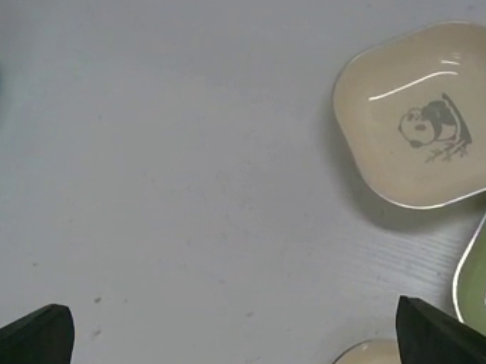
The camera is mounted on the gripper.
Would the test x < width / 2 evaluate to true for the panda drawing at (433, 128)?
No.

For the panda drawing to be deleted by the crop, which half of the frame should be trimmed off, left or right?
Right.

